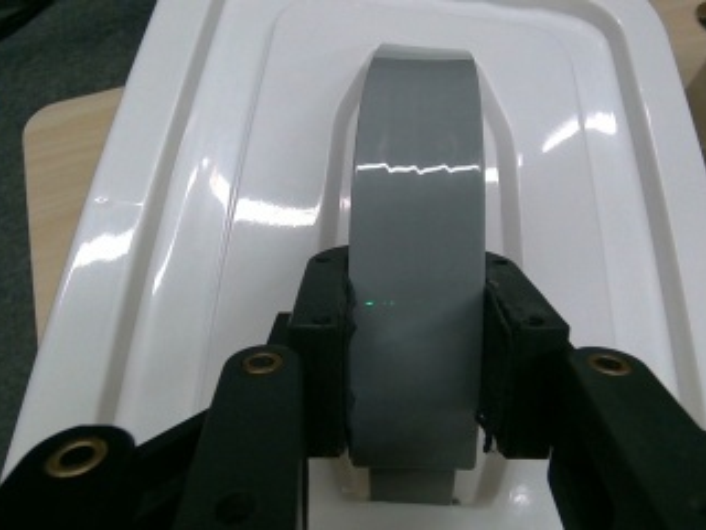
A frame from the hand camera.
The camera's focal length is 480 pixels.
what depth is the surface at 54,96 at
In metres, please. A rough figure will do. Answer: 1.2 m
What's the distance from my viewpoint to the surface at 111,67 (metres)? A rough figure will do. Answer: 1.2 m
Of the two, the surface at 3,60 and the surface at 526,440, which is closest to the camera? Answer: the surface at 526,440
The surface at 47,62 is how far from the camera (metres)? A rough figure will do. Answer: 1.2 m
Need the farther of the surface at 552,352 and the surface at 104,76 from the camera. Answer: the surface at 104,76
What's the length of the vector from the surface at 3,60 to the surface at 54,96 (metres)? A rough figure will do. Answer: 0.2 m
